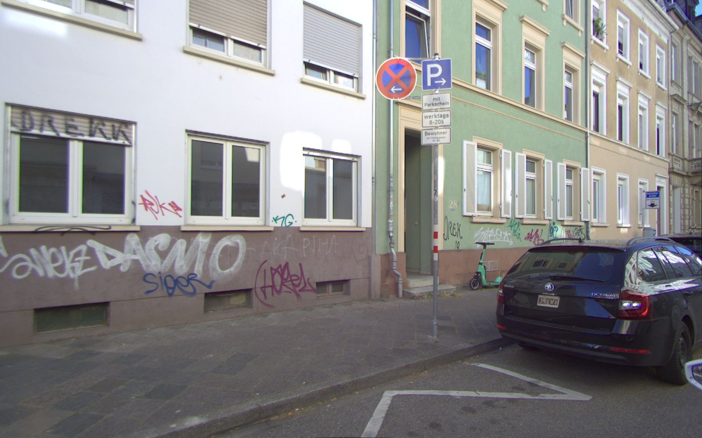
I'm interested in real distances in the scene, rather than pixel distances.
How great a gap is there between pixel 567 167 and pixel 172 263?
1336cm

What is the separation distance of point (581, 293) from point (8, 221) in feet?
21.7

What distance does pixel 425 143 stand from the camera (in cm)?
513

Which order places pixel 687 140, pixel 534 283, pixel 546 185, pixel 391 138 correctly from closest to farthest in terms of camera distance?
pixel 534 283 < pixel 391 138 < pixel 546 185 < pixel 687 140

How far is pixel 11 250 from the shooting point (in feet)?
14.2

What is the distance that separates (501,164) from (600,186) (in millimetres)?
7026

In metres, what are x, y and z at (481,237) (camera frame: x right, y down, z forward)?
(3.47, 0.43, 9.80)

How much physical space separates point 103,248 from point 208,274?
142 cm

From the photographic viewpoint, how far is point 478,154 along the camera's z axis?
10.2 meters

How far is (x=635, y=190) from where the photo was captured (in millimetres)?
16559

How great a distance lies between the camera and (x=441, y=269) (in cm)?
873

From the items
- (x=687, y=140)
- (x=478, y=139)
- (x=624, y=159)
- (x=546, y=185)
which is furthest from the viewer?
(x=687, y=140)

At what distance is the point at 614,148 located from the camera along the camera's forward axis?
15232mm

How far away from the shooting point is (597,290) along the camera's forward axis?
3544 millimetres

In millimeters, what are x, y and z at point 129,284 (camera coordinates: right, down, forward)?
(-3105, 842, 4981)

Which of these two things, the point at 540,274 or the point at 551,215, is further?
the point at 551,215

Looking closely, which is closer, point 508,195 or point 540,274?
point 540,274

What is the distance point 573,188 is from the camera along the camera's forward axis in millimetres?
13137

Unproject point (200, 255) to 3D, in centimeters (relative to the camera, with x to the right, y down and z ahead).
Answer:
(-237, 51, 559)

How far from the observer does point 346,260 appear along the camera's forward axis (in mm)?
7201

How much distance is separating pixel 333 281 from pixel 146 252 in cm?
344

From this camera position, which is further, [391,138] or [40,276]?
[391,138]

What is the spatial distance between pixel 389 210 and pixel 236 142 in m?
3.38
